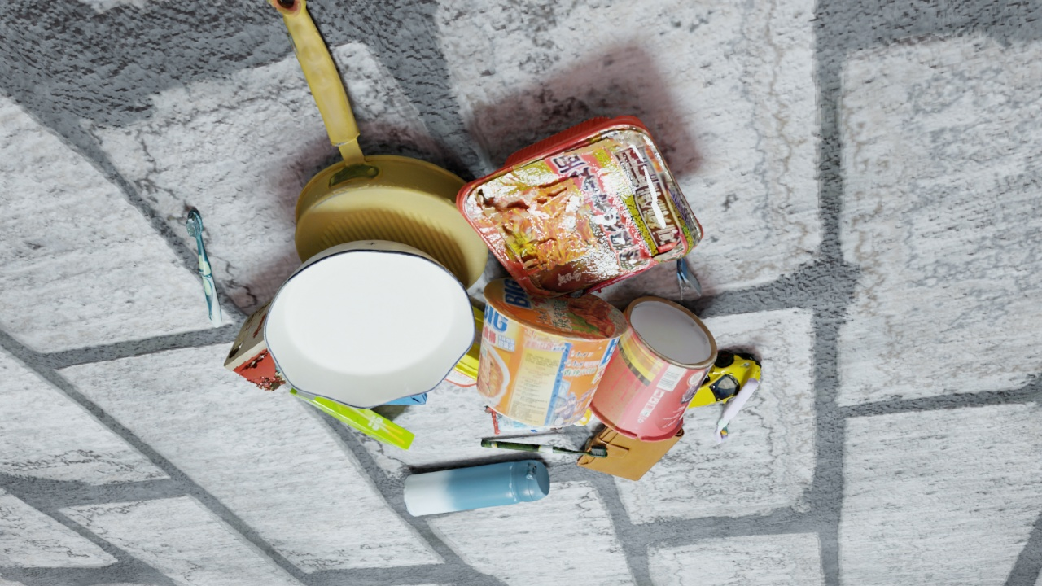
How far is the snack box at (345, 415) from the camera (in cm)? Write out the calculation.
Opposite edges: (293, 389), (410, 446)
Actual span: about 17.4 cm
Apparent span = sqrt((410 - 293)^2 + (446 - 389)^2) = 130 px
Focal length: about 750 px
Distance from the camera = focal length * actual span / apparent span = 750 * 17.4 / 130 = 100.4 cm
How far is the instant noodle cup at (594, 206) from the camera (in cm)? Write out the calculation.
Opposite edges: (497, 259), (668, 167)
Actual span: about 18.0 cm
Apparent span = sqrt((668 - 497)^2 + (259 - 167)^2) = 194 px
Distance from the camera = focal length * actual span / apparent span = 750 * 18.0 / 194 = 69.6 cm
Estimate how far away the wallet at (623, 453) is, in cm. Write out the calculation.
Opposite edges: (577, 464), (683, 430)
Actual span: about 15.6 cm
Apparent span = sqrt((683 - 577)^2 + (464 - 430)^2) = 111 px
Distance from the camera = focal length * actual span / apparent span = 750 * 15.6 / 111 = 105.4 cm
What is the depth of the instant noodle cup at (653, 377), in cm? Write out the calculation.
Opposite edges: (681, 305), (632, 437)
Actual span: about 15.5 cm
Apparent span = sqrt((681 - 632)^2 + (437 - 305)^2) = 141 px
Distance from the camera = focal length * actual span / apparent span = 750 * 15.5 / 141 = 82.4 cm
